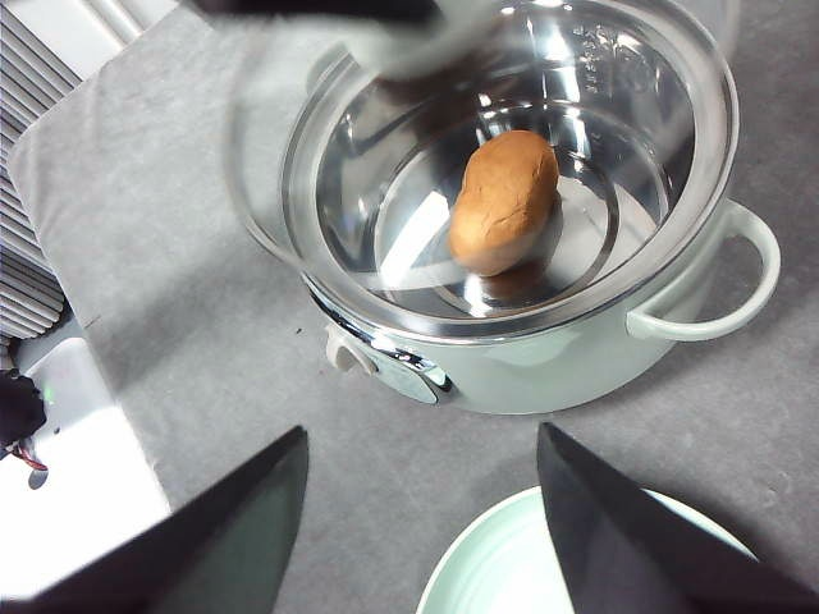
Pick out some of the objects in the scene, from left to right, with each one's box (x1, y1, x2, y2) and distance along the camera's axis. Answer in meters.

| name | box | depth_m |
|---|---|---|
| light green plate | [416, 487, 752, 614] | 0.333 |
| brown potato | [449, 130, 558, 276] | 0.325 |

